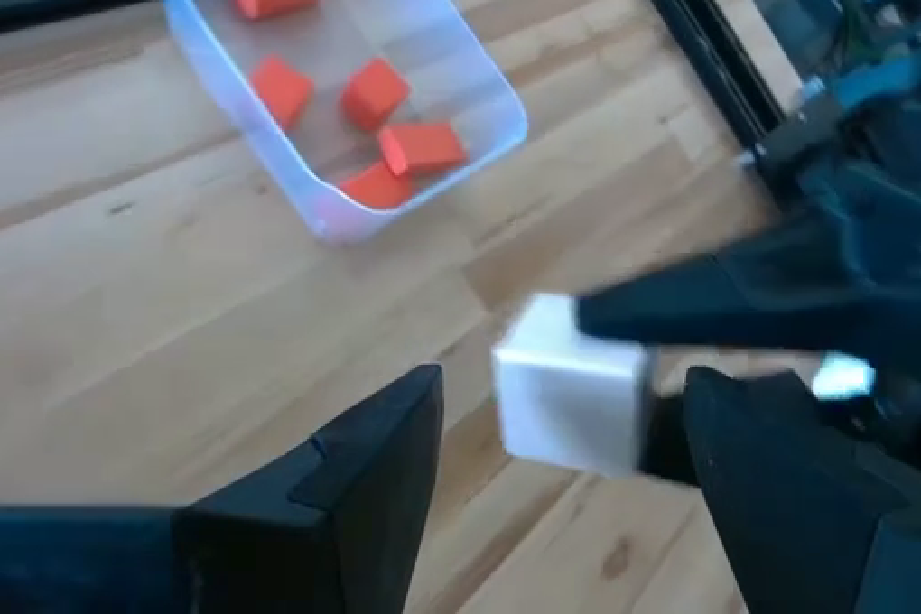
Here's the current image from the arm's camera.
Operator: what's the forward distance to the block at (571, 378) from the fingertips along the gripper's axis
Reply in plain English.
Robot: Ignoring sideways offset, the block at (571, 378) is ahead of the fingertips along the gripper's pointing direction by 0.018 m.
